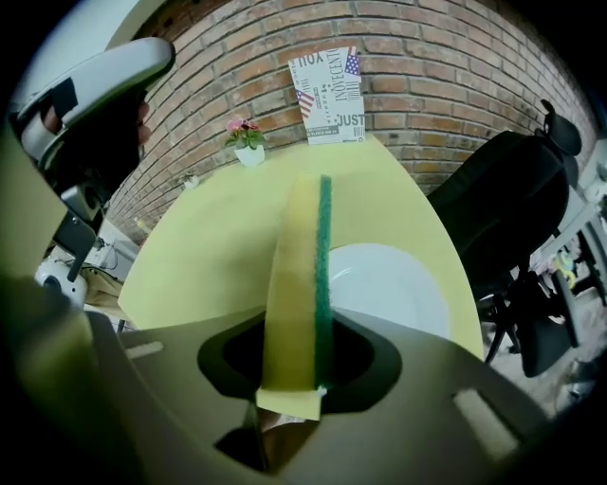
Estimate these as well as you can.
Camera distance of the yellow sponge at (295, 274), in mm?
96
Camera distance of the white plate at (394, 283), in mm?
126
Camera distance of the spot at (329, 151), in mm?
347
